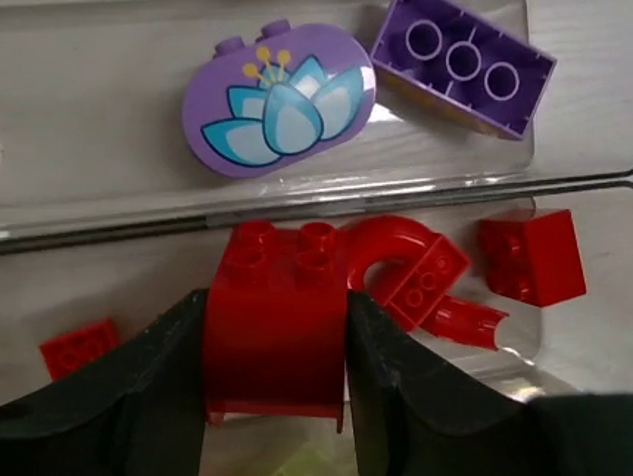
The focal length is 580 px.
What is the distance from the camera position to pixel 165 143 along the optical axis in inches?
8.01

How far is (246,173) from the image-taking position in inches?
7.02

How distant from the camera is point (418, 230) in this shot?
20.7 cm

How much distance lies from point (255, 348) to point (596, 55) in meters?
0.196

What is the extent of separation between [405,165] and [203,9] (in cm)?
9.3

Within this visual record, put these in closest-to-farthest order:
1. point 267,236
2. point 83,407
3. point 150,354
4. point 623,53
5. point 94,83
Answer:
point 83,407 < point 150,354 < point 267,236 < point 94,83 < point 623,53

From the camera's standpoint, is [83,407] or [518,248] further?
[518,248]

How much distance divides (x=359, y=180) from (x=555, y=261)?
0.247 ft

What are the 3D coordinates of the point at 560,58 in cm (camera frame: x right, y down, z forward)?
(9.8, -7.2, 23.3)

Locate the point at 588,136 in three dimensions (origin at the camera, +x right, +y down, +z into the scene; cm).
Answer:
(11.2, -4.2, 24.0)

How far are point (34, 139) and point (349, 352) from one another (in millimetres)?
137

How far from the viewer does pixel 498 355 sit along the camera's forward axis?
241 millimetres

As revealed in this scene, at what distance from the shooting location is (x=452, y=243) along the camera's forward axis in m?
0.208

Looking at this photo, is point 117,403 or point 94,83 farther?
point 94,83

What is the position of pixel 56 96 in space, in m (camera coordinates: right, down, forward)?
(-0.089, -0.049, 0.194)

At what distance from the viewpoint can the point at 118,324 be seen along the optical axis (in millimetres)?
207

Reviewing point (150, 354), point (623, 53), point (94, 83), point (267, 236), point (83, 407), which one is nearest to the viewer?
point (83, 407)

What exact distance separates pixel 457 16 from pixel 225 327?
0.454 feet

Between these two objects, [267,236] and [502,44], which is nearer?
[267,236]

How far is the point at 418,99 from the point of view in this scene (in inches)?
8.32

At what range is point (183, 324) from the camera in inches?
4.54

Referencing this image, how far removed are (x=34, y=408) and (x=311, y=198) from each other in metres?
0.152

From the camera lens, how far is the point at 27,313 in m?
0.200
